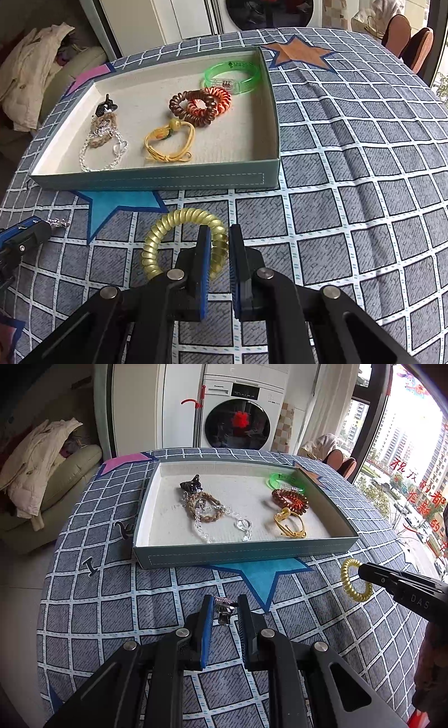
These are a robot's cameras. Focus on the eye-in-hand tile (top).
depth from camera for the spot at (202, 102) In this image, the depth of the spot at (202, 102) is roughly 25.4 cm.
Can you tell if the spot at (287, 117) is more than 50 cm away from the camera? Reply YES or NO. NO.
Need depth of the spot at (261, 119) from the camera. The camera is separated from the spot at (261, 119) by 22.0 cm.
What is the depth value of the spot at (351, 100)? The distance between the lens and the spot at (351, 100) is 22.7 cm.
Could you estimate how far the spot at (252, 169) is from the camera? The spot at (252, 169) lies at roughly 15.6 cm from the camera.
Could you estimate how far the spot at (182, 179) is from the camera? Measured from the camera, the spot at (182, 179) is 17.2 cm away.
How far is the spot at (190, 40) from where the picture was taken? The z-distance from the camera to the spot at (190, 40) is 39.6 cm.
